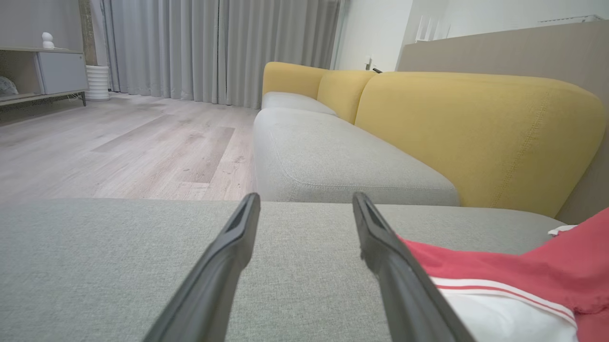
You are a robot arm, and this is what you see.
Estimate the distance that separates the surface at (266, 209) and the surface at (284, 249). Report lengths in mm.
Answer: About 102 mm
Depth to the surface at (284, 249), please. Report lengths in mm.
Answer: About 261 mm
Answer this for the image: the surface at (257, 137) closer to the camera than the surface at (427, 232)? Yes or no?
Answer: No
